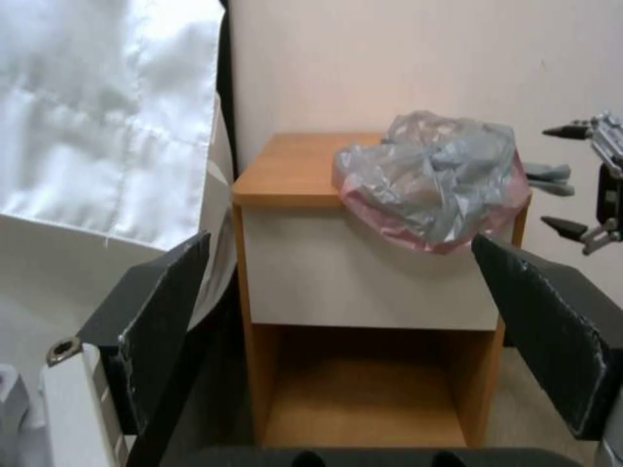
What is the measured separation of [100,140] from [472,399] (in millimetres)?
600

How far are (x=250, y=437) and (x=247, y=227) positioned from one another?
1.277ft

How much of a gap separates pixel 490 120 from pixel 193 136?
2.325 ft

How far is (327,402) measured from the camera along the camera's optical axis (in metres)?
0.643

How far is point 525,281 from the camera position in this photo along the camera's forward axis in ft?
0.307

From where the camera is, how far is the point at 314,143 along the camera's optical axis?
64.1 cm

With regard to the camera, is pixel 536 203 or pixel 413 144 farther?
pixel 536 203

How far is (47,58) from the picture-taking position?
14.7 cm

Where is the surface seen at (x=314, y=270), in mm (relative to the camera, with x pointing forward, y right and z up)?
(455, 5, -40)

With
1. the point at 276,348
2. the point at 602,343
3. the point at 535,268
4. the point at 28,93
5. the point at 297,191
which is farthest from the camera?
the point at 276,348

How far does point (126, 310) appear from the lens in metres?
0.082

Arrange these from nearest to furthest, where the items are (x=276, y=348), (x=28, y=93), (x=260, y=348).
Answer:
(x=28, y=93), (x=260, y=348), (x=276, y=348)

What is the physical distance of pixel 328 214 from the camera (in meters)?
0.426

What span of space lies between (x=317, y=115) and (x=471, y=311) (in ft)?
1.468

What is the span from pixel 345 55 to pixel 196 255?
2.125ft

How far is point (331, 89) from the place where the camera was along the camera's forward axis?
27.52 inches

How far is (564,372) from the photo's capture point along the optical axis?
8.0cm

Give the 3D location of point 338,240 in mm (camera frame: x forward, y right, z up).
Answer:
(437, 38, -7)

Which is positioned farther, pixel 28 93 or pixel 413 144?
pixel 413 144

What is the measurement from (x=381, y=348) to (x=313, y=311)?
0.336 m

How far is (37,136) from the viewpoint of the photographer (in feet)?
0.492

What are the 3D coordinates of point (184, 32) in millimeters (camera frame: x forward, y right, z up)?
(160, -64, 77)
